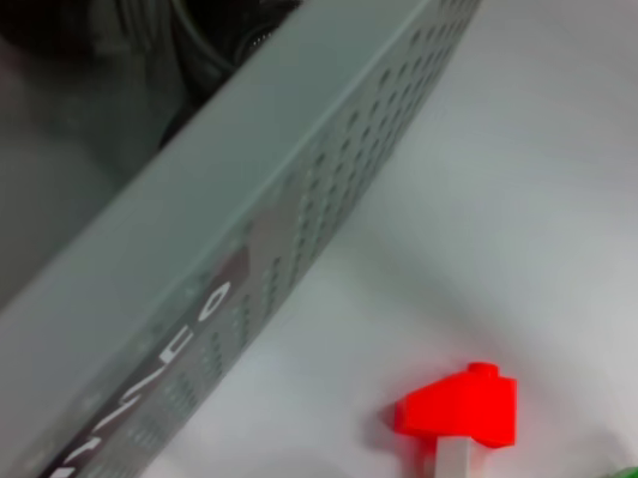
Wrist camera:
Any idea how far point [601, 129] is from point [447, 409] in centimetres? roughly 11.8 cm
What's the camera's distance to point [440, 403] in centimetres? roughly 20.9 cm
How far away from the viewer does point [601, 129] sit in centimetres? roughly 26.2 cm
For this image, determine the depth of point [618, 44]. Use centimetres. roughly 27.5 cm
Length of the straight line joining point [385, 201] and point [618, 44] in centimetres? roughly 10.9 cm
